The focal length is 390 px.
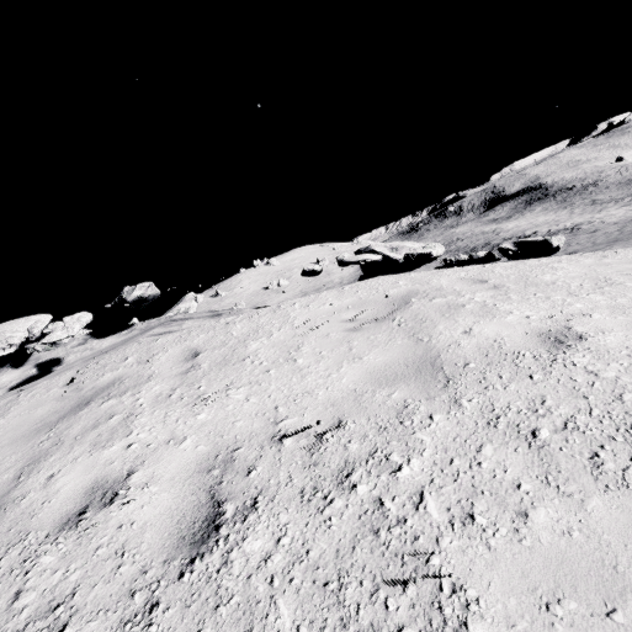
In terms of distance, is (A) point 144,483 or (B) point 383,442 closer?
(B) point 383,442

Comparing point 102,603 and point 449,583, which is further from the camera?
point 102,603

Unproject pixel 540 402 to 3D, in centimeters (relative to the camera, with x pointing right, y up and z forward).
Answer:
(155, -60, 274)

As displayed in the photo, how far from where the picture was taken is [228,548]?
242 centimetres

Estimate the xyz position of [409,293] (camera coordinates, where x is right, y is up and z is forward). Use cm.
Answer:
(128, 29, 544)

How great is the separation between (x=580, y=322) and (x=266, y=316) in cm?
399

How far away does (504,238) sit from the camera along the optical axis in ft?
214

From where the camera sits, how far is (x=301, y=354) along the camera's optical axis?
183 inches

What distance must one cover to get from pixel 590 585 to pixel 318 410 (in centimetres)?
220

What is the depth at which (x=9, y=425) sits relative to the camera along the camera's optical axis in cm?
490

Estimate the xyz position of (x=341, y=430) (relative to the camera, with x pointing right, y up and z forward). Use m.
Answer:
(0.21, -0.93, 3.15)

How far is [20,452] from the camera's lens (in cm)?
414

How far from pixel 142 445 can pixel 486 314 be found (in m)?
3.73

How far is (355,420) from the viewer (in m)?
3.21

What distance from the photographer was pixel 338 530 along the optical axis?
2.30 m

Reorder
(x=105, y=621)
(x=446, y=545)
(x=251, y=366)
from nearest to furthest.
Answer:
(x=446, y=545)
(x=105, y=621)
(x=251, y=366)

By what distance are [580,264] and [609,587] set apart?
19.1 ft

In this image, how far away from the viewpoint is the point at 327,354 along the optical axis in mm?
4510

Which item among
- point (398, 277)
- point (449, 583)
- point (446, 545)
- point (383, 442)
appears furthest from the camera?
point (398, 277)

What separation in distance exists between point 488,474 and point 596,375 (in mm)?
1224

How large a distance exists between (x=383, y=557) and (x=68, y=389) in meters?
4.96

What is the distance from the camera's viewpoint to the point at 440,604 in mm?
1767

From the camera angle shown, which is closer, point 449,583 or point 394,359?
point 449,583
